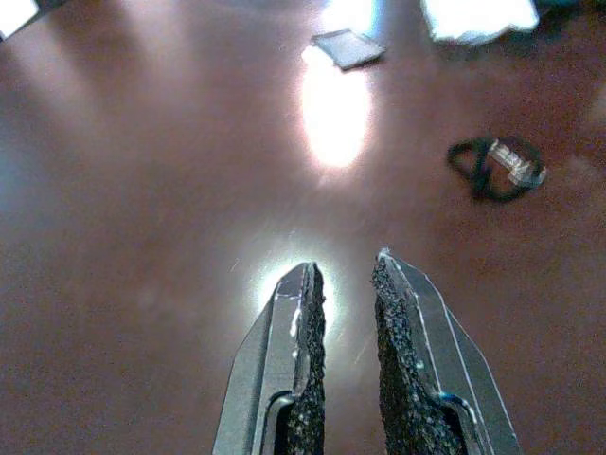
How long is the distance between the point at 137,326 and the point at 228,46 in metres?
0.363

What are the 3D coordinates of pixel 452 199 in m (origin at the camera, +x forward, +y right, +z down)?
(0.241, 0.091, -0.017)

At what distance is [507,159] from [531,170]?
1.7cm

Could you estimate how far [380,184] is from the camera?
258 mm

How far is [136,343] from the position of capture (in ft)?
0.646

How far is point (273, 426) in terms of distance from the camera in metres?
0.061

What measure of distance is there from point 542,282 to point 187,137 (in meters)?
0.282

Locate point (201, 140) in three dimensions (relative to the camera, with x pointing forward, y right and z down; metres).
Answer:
(0.324, -0.090, -0.072)

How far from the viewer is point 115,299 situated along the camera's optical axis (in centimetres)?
21.9

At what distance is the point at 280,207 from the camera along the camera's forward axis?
0.255 m

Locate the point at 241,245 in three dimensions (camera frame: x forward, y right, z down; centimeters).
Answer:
(23.6, -4.0, 1.2)

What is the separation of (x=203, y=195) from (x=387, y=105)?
0.171m

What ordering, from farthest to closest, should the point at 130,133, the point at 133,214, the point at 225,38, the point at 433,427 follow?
the point at 225,38
the point at 130,133
the point at 133,214
the point at 433,427

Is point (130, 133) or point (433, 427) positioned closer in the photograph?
point (433, 427)

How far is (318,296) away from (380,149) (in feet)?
0.679

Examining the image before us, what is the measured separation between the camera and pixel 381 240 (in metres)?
0.228

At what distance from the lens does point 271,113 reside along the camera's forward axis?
1.115ft

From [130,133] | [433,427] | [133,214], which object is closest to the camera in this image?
[433,427]

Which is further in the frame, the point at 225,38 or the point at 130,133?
the point at 225,38

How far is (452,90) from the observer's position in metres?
0.328

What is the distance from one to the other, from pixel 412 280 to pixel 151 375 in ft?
0.496

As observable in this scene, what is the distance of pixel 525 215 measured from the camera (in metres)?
0.225

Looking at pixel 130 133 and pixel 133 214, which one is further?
pixel 130 133
